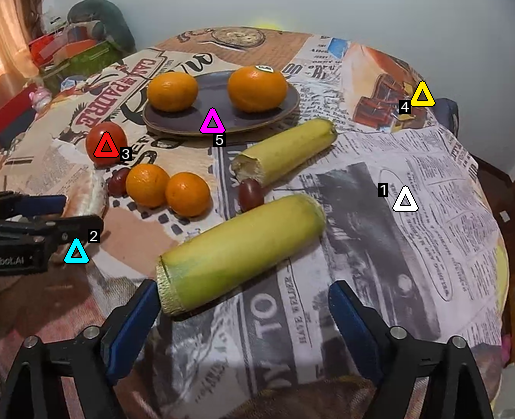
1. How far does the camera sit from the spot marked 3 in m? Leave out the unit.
0.202
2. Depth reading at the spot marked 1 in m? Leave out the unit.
0.190
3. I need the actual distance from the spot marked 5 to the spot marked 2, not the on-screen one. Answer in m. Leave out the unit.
0.195
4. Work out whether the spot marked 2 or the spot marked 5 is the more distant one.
spot marked 5
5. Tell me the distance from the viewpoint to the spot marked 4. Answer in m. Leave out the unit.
0.379
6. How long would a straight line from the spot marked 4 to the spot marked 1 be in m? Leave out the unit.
0.377
